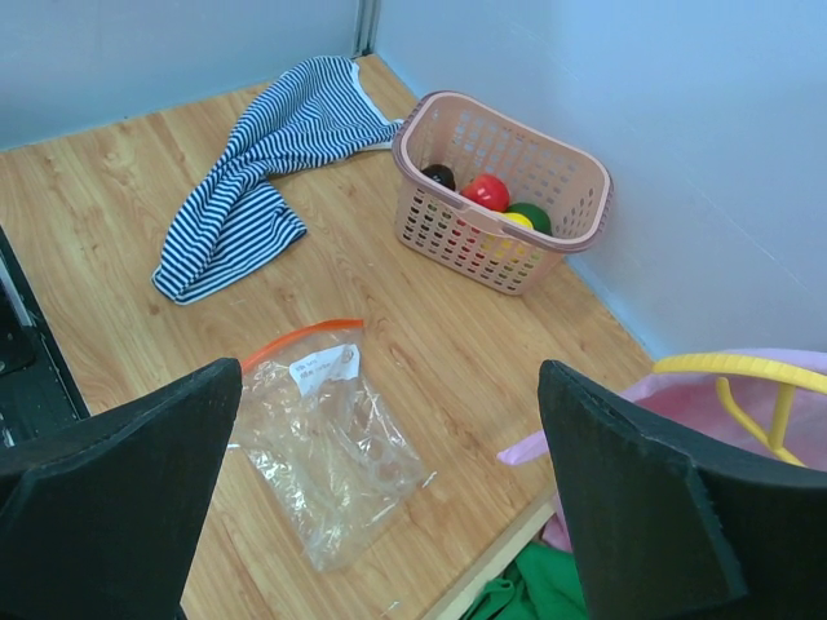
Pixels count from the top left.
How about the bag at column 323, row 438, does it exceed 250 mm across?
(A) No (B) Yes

A

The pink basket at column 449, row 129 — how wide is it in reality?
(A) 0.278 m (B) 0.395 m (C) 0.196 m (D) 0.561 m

A

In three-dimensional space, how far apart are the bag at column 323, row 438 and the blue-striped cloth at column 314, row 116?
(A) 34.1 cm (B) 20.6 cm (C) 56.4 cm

C

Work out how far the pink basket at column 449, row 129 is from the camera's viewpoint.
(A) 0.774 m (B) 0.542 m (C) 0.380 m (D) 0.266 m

A

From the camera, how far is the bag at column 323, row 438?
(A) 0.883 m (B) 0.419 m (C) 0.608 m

C

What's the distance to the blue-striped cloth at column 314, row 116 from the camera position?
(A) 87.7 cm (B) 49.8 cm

A

